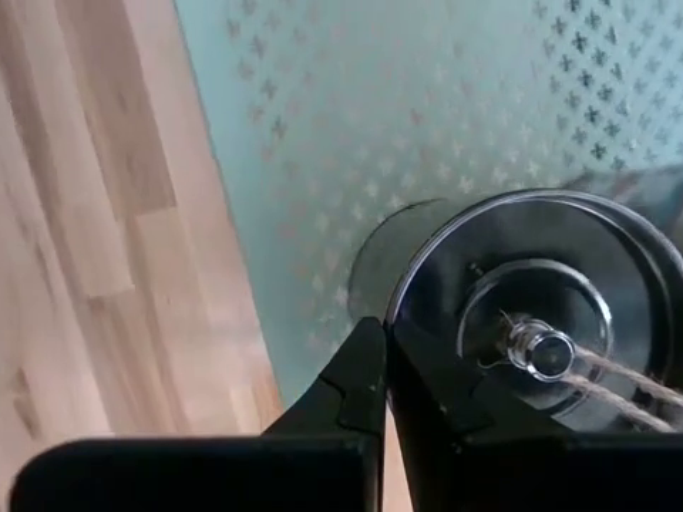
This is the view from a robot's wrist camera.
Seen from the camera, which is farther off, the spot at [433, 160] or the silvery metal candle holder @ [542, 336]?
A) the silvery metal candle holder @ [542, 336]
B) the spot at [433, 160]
B
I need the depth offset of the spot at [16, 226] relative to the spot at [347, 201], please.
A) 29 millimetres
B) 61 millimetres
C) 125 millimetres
C
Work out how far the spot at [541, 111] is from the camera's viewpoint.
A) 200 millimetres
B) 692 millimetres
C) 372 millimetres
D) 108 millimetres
A
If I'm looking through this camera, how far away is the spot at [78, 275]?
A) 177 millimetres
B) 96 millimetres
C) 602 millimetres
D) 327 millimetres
D
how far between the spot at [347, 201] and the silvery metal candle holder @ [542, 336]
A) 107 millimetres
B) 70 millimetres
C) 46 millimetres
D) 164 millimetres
A
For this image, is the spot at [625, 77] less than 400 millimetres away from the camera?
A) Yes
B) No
A
